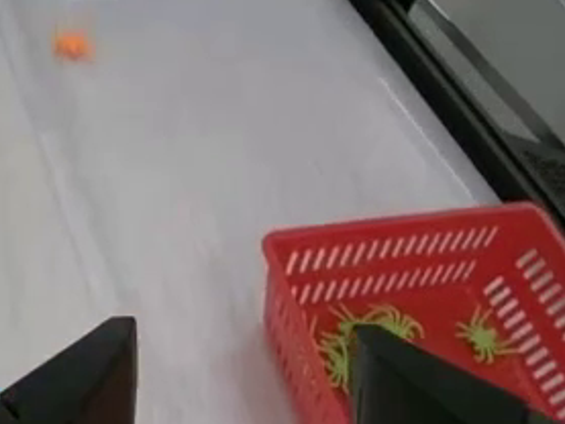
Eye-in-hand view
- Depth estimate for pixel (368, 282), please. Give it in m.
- 0.33 meters
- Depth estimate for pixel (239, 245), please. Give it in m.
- 0.35 meters
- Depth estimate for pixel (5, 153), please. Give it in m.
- 0.35 meters
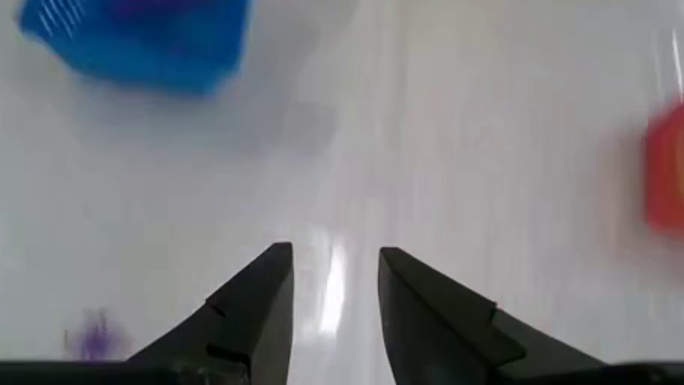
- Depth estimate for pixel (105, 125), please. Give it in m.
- 0.28 meters
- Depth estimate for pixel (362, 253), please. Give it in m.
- 0.30 meters
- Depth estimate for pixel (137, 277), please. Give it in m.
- 0.26 meters
